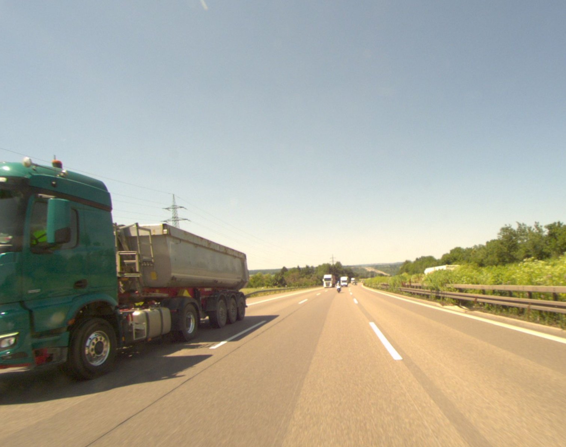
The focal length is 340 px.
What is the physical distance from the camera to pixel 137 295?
9.56 metres

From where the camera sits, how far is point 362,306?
66.7 feet

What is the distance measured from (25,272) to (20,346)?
3.39 feet

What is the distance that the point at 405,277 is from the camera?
111 ft

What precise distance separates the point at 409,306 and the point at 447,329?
10.3 m

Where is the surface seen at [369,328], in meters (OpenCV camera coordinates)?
(3.01, 3.59, 11.05)

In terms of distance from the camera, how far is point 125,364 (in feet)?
25.4

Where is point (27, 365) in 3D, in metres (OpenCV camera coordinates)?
(-3.48, 2.00, 5.06)

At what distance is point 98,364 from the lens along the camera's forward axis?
6.16 metres

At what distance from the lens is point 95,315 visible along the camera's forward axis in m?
7.05

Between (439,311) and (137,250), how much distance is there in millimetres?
13350

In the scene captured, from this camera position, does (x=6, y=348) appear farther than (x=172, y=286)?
No

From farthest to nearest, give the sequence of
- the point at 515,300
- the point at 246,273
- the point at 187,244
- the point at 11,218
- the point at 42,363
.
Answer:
the point at 246,273
the point at 515,300
the point at 187,244
the point at 11,218
the point at 42,363

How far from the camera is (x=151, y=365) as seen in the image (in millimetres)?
7402

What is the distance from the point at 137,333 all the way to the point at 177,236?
2.87m

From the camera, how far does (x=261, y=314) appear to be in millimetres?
17917

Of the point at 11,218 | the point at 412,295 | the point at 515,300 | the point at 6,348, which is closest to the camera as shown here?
the point at 6,348

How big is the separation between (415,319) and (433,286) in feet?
25.4

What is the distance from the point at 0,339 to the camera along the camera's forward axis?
5.07 metres

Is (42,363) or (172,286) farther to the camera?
(172,286)

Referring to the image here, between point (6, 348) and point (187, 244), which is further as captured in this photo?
point (187, 244)

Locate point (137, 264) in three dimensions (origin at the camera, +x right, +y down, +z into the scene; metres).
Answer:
(-3.25, 1.01, 8.44)

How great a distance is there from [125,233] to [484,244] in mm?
80512
